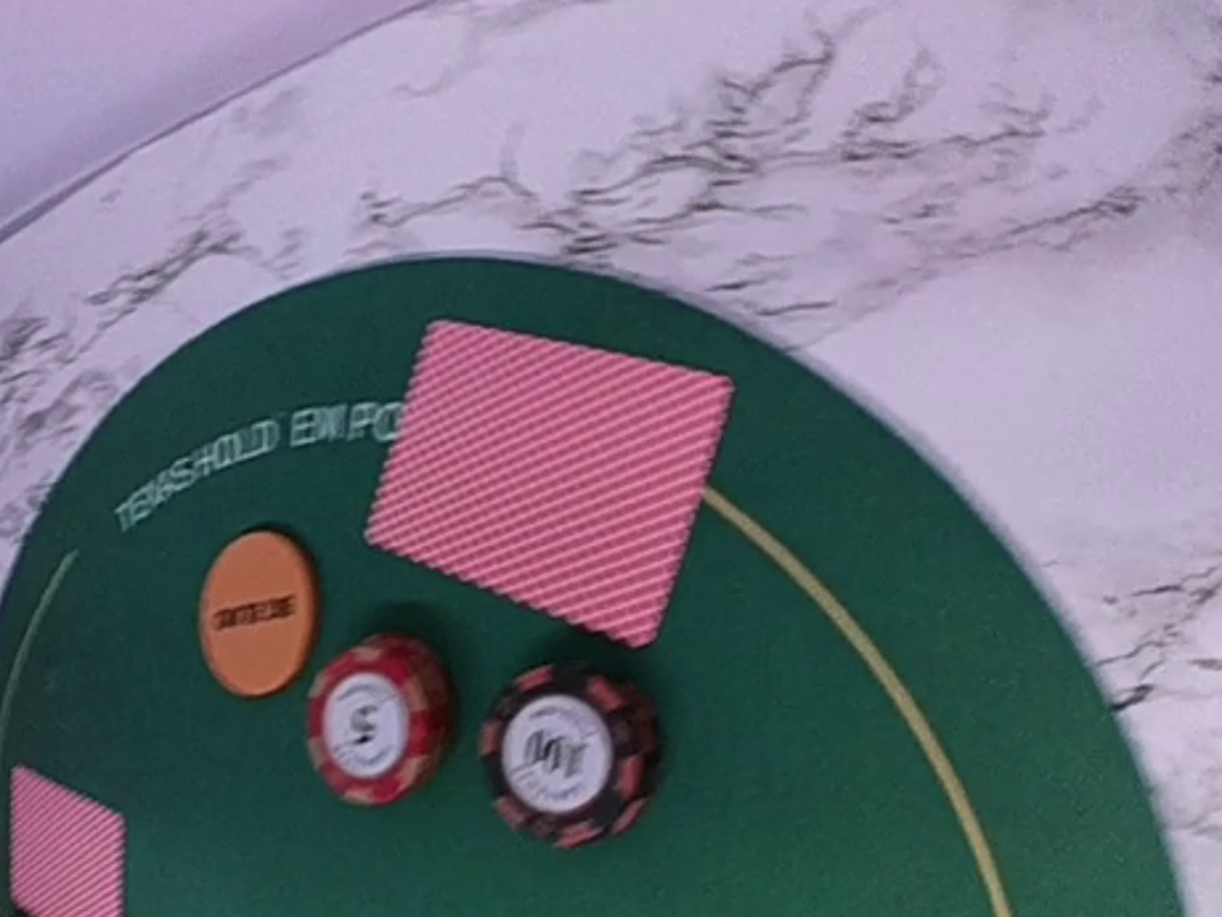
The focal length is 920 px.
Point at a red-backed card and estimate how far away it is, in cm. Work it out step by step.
Location: (547, 467)
Opposite edges: (507, 594), (585, 347)
Size in pixels = √((585 − 507)² + (594 − 347)²) = 259 px
Physical size ≈ 6.4 cm
Distance from the camera = focal length × physical size / size in pixels = 920 × 6.4 / 259 = 22.7 cm
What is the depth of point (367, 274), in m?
0.26
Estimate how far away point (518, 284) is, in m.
0.23
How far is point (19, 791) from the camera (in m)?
0.35
